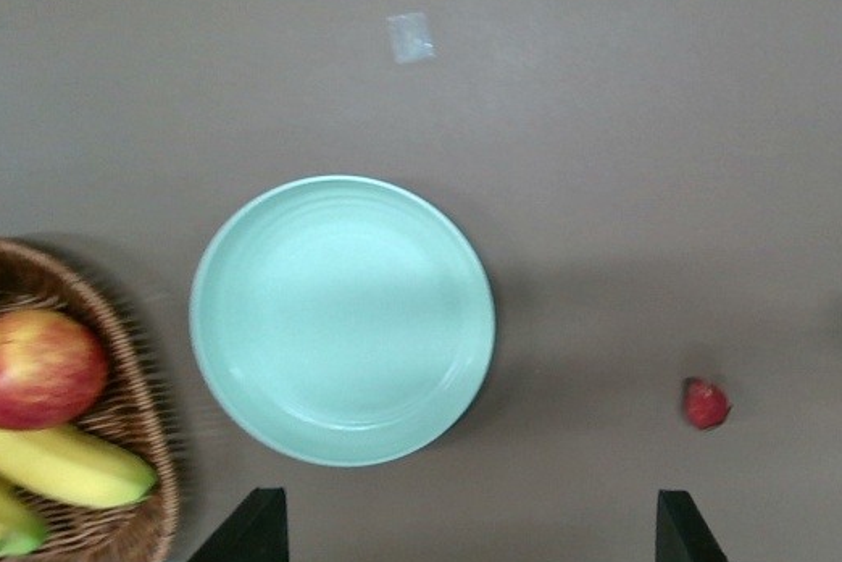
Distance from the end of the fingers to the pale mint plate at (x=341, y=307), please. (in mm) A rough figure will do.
Roughly 284 millimeters.

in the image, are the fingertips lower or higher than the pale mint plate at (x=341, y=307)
Lower.

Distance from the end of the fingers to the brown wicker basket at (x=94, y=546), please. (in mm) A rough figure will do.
Roughly 423 millimeters.

